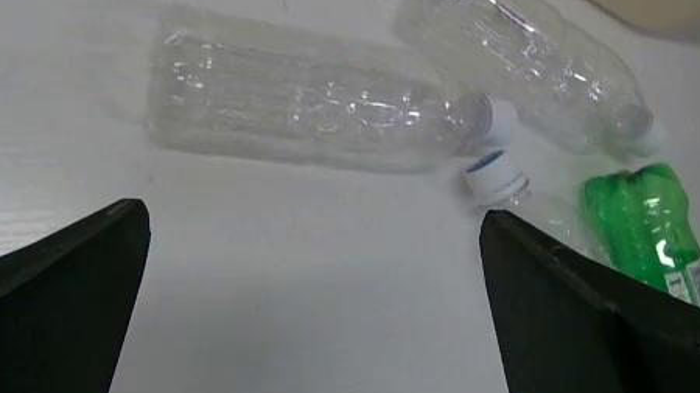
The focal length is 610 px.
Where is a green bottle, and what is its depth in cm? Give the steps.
Location: (638, 212)
Opposite edges: (610, 259), (693, 234)
Apparent size = √((693 − 610)² + (259 − 234)²) = 87 px
Real size ≈ 5.3 cm
Distance from the camera = focal length × real size ÷ apparent size = 610 × 5.3 ÷ 87 = 37.2 cm
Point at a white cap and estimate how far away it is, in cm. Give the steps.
Location: (493, 177)
Opposite edges: (469, 190), (518, 166)
Apparent size = √((518 − 469)² + (190 − 166)²) = 55 px
Real size ≈ 3.1 cm
Distance from the camera = focal length × real size ÷ apparent size = 610 × 3.1 ÷ 55 = 34.4 cm
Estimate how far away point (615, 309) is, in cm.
8.2
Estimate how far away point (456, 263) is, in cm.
37.2
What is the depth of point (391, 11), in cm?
39.2
